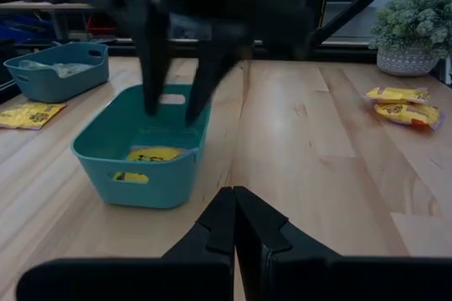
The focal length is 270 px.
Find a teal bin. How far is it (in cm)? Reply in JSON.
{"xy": [45, 88], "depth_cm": 41.2}
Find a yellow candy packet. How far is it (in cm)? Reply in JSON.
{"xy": [417, 115], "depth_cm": 32.9}
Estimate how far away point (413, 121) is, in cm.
33.1
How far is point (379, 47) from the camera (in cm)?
46.8
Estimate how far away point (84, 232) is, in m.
0.220
